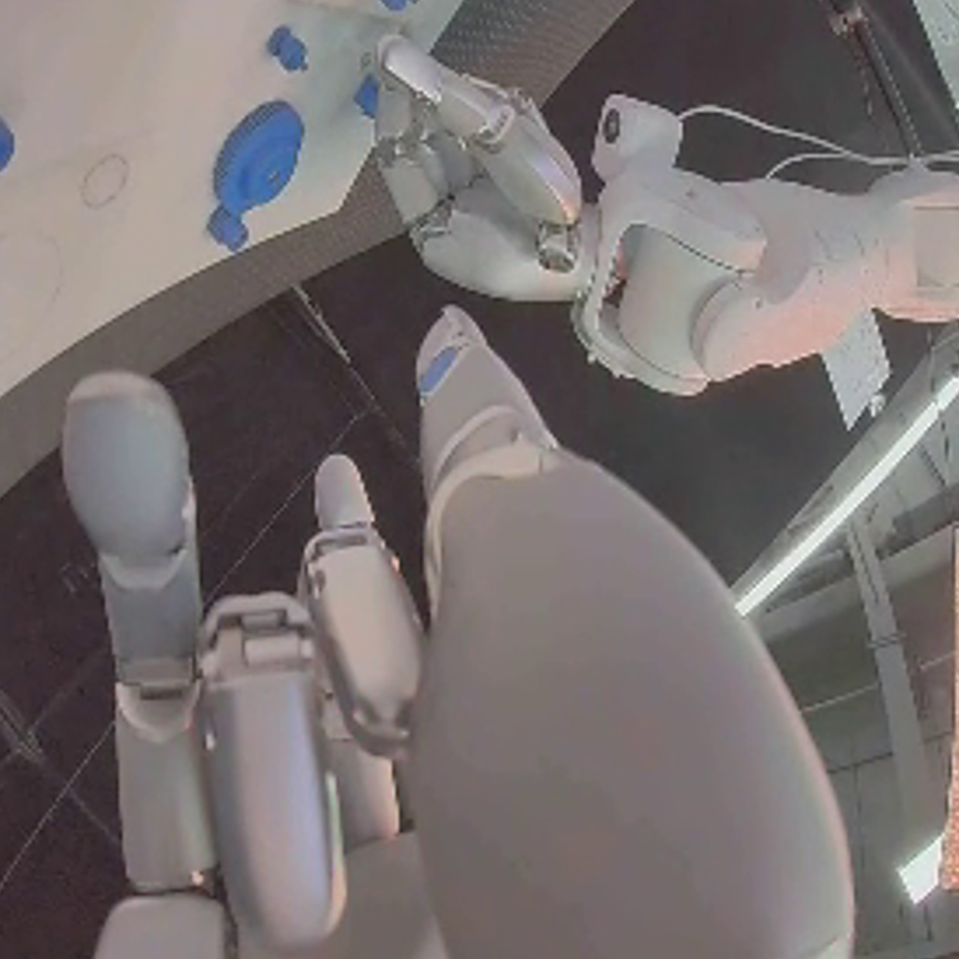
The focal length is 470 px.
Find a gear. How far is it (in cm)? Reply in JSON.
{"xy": [253, 166], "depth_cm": 21.7}
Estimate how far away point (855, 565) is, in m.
2.175
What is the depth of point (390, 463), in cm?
121.9
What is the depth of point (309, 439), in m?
1.013
